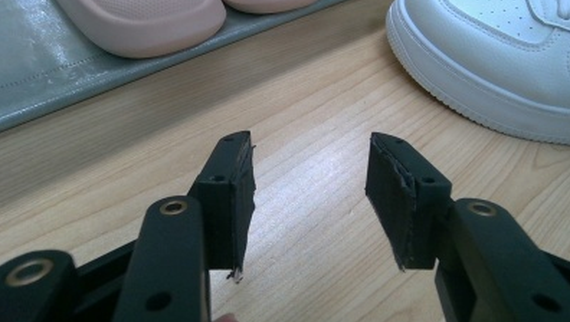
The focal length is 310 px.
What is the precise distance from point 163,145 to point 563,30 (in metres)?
0.26

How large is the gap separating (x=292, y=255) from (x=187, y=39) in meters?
0.14

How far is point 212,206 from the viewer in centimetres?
8.1

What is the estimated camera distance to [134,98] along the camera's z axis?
192mm

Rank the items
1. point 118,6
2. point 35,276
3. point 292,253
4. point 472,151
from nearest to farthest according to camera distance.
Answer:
point 35,276 < point 292,253 < point 118,6 < point 472,151

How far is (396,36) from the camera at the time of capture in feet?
0.74

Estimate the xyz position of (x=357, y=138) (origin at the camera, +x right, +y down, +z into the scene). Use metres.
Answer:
(0.046, -0.014, 0.199)

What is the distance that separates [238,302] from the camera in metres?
0.14

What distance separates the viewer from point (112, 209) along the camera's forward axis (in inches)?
6.10

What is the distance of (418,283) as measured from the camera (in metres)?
0.15

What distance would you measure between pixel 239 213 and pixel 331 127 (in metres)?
0.13

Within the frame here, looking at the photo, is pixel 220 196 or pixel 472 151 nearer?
pixel 220 196

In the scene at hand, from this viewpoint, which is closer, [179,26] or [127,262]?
[127,262]

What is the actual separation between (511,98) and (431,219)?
0.17m

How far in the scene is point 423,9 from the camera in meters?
0.20

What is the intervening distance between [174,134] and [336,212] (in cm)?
10.2

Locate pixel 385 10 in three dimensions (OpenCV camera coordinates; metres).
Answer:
(0.091, -0.136, 0.280)

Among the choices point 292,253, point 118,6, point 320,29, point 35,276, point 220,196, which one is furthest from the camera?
point 320,29

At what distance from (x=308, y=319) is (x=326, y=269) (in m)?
0.02

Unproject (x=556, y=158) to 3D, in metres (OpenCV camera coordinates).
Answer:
(0.190, -0.001, 0.213)

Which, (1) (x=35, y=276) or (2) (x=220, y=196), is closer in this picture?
(1) (x=35, y=276)

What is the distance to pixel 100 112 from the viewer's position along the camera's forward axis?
183mm

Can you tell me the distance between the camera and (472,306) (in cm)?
6.4
